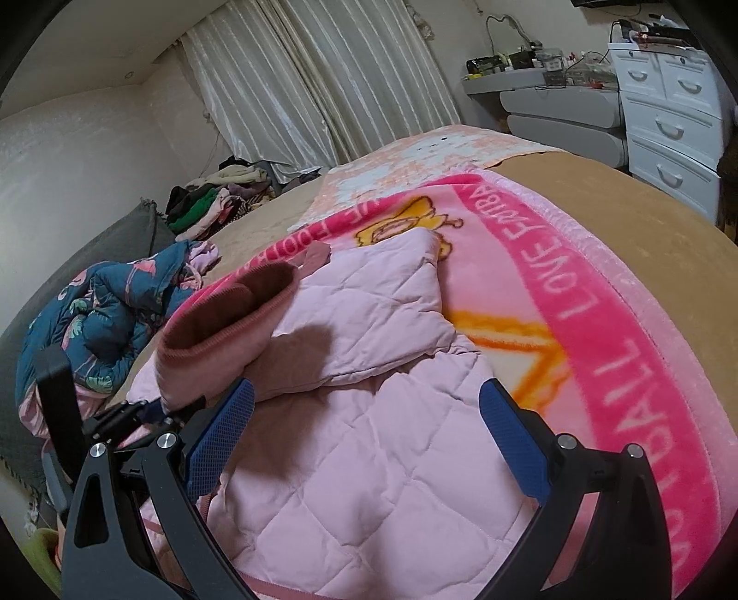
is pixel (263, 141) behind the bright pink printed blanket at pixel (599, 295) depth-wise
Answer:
yep
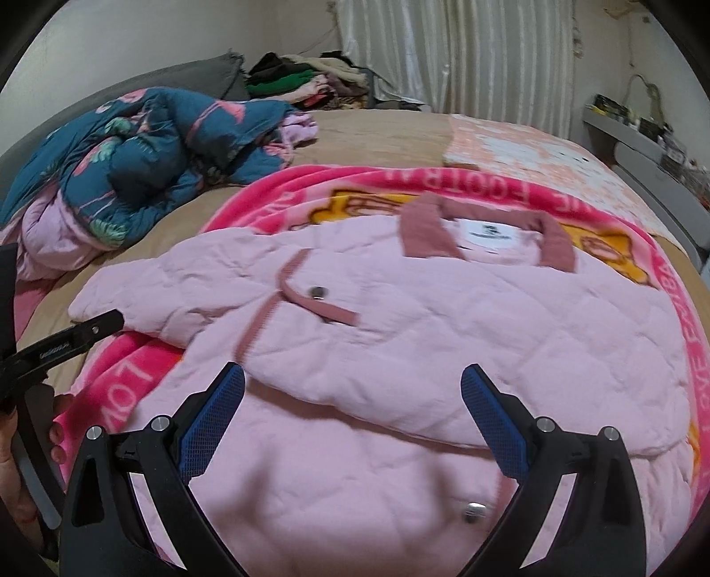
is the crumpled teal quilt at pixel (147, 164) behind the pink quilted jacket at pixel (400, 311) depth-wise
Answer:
yep
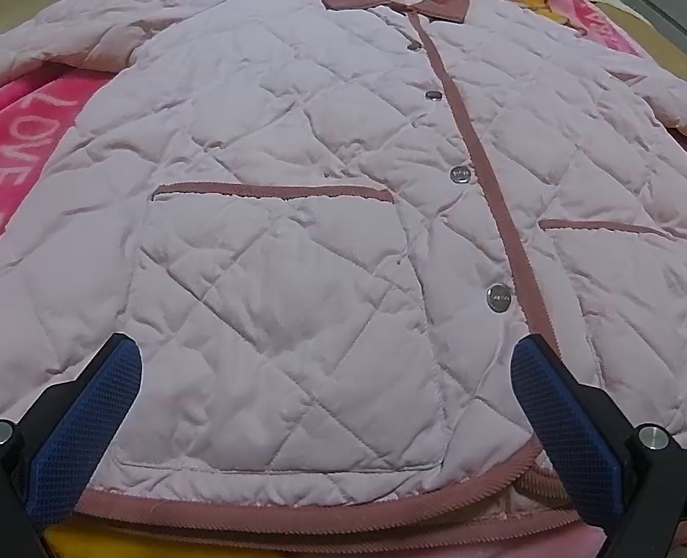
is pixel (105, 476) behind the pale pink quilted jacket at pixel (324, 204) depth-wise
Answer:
nope
